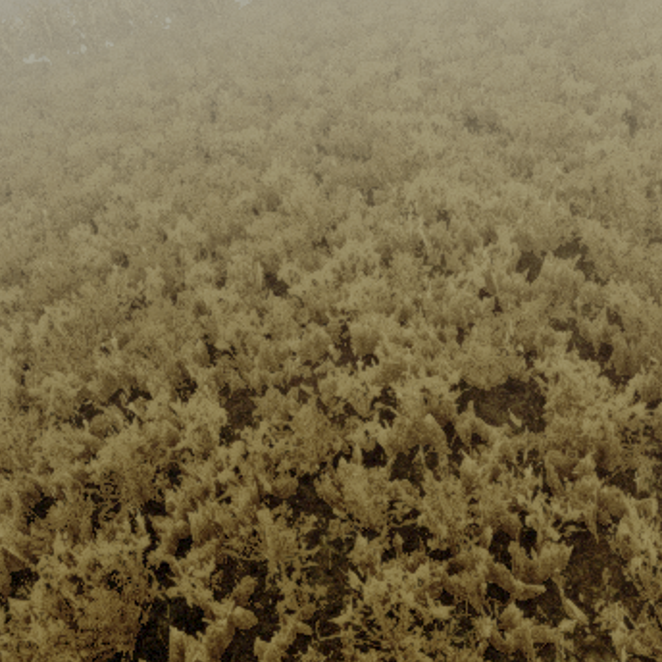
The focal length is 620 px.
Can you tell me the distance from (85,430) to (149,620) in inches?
72.4

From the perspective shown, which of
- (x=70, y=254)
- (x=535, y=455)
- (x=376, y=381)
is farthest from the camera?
(x=70, y=254)

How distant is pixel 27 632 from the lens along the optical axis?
4.14m

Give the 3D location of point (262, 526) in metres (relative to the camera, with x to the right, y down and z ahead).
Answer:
(-0.51, 1.32, 4.56)

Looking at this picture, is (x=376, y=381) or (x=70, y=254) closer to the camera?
(x=376, y=381)

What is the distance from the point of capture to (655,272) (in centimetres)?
583

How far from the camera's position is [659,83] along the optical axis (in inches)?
323

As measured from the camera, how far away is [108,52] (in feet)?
53.2

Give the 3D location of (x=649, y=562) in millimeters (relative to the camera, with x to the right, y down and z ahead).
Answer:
(1880, 1339, 4328)

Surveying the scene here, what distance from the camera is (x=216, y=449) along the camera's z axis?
5.26m

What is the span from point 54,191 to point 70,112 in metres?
3.50

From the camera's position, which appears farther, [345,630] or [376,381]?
[376,381]

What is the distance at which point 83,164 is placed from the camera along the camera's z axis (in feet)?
32.6

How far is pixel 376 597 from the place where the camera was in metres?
4.05

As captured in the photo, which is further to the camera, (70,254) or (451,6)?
(451,6)

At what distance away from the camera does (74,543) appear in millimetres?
4910

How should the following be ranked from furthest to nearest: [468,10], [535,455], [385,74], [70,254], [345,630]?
[468,10], [385,74], [70,254], [535,455], [345,630]

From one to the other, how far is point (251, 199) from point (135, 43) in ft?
39.0

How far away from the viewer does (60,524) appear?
4.80 m

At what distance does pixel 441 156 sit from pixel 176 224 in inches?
151

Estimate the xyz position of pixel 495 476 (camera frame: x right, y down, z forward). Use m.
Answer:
(1.18, 1.02, 5.04)

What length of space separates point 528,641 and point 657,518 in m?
1.25

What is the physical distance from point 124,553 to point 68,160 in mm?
8773
